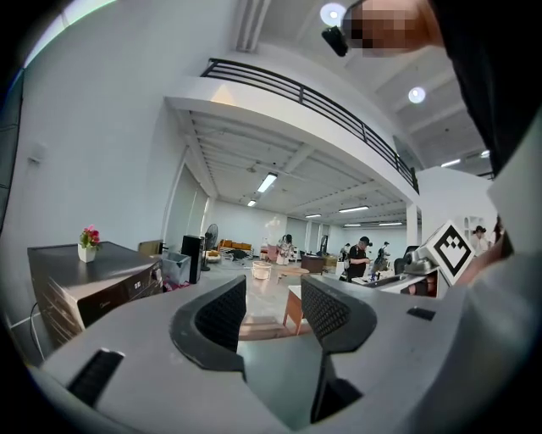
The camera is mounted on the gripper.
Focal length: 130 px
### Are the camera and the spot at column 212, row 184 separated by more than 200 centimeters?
Yes.

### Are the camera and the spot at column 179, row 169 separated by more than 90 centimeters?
Yes.

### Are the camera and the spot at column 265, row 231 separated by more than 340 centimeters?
Yes.

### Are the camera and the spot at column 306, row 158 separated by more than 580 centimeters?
No.

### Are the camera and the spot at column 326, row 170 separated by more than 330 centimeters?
No.

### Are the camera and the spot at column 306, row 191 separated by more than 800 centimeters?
No.

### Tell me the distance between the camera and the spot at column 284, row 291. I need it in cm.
About 302 centimeters.

